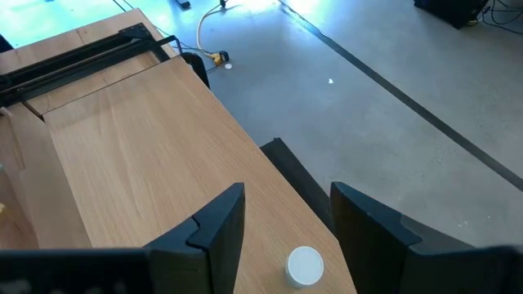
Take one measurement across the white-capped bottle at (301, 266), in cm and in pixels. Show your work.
Real size ≈ 2.8 cm
Edge pixels: (285, 266), (324, 266)
Apparent size = 324 − 285 = 39 px
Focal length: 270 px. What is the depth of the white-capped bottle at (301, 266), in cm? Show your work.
Distance from the camera = focal length × real size / apparent size = 270 × 2.8 / 39 = 19.4 cm
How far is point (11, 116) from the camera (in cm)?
51.7
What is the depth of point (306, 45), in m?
2.021
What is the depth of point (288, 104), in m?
1.703
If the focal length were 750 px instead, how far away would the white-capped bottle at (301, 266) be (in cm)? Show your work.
Distance from the camera = focal length × real size / apparent size = 750 × 2.8 / 39 = 53.8 cm
